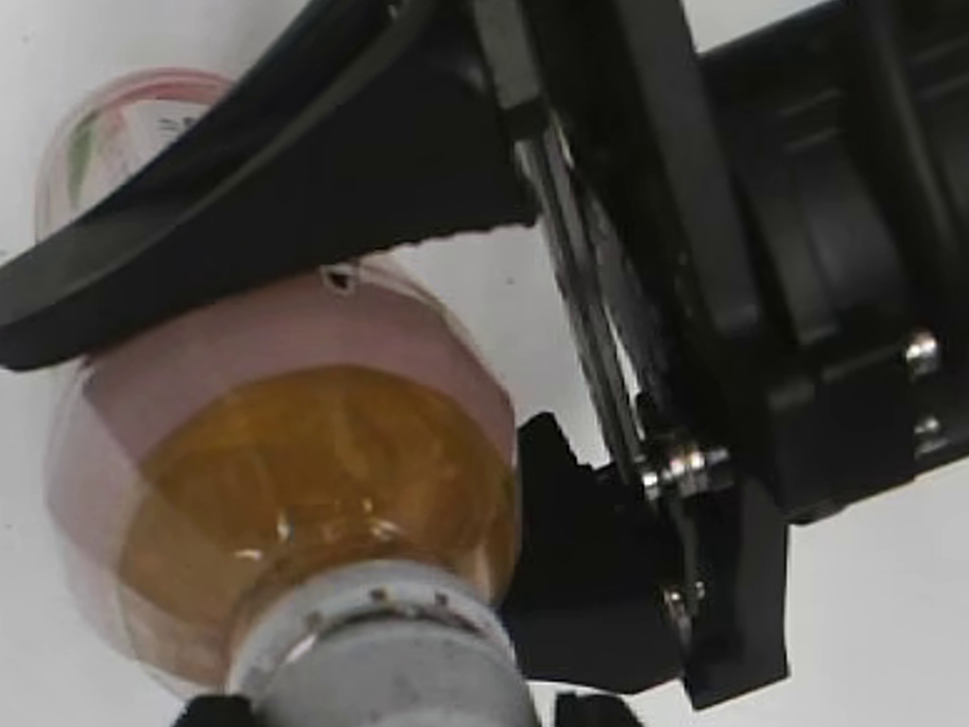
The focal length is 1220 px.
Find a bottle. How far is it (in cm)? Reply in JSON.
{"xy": [283, 503], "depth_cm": 13.9}
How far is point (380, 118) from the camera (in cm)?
13.4
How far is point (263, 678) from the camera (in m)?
0.120
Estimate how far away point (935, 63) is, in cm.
14.0
